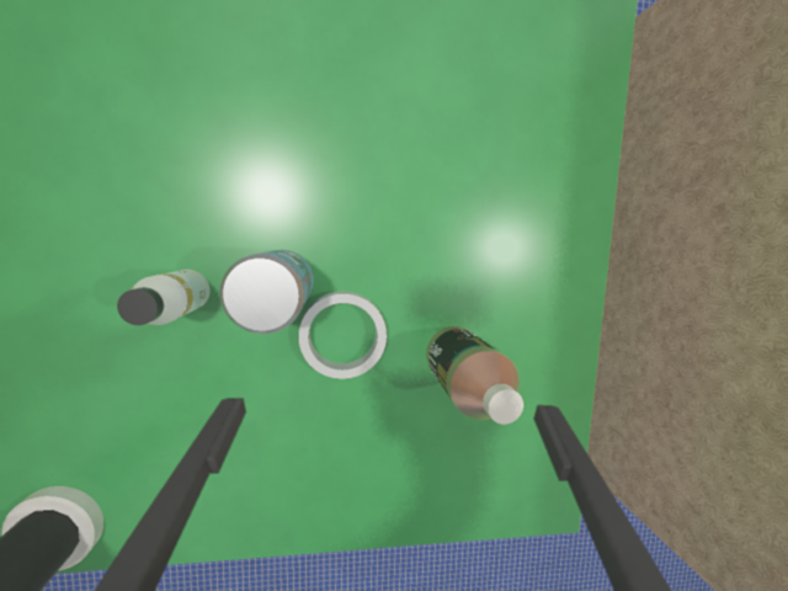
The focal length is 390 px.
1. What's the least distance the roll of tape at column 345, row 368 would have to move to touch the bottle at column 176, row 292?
Around 103 millimetres
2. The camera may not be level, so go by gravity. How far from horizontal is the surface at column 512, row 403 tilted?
Around 0 deg
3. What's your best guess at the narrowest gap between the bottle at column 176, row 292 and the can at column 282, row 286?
Around 45 millimetres
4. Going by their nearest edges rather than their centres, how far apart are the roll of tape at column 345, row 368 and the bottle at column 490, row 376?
Around 54 millimetres
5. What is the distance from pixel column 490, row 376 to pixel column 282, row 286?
Around 194 millimetres
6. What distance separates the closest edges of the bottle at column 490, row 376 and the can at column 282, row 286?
Around 151 millimetres
